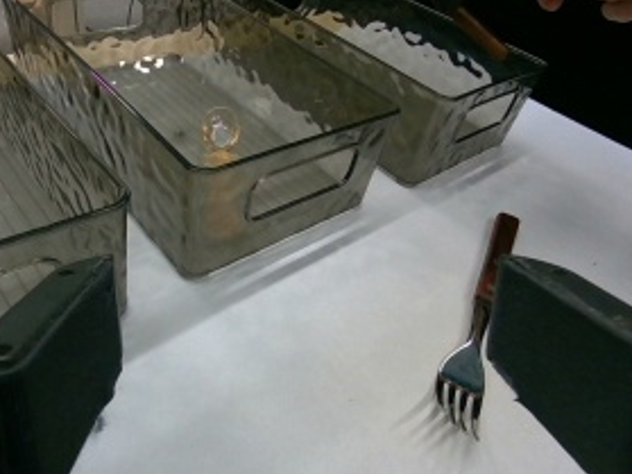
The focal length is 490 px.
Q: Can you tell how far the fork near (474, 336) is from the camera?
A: 28.2 centimetres
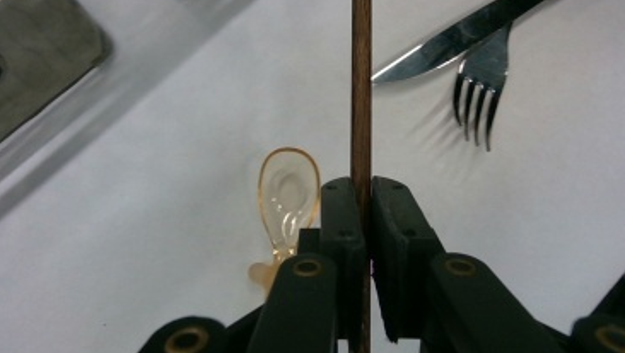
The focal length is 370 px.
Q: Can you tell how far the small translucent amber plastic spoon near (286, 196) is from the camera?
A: 17.1 centimetres
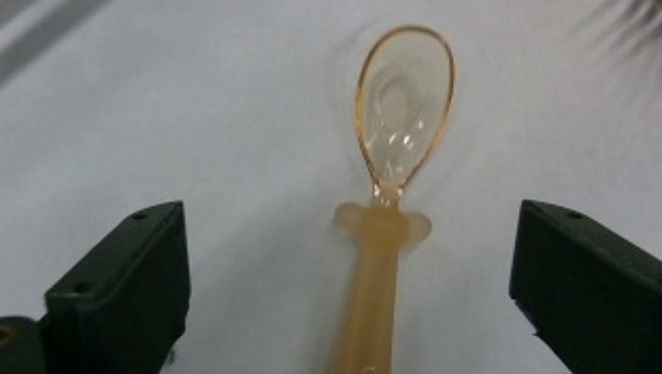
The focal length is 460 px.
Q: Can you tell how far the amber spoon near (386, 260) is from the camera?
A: 13.4 centimetres
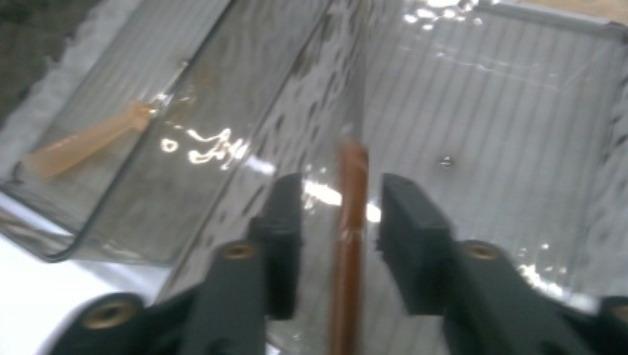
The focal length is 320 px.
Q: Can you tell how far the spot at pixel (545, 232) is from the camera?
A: 16.7 centimetres
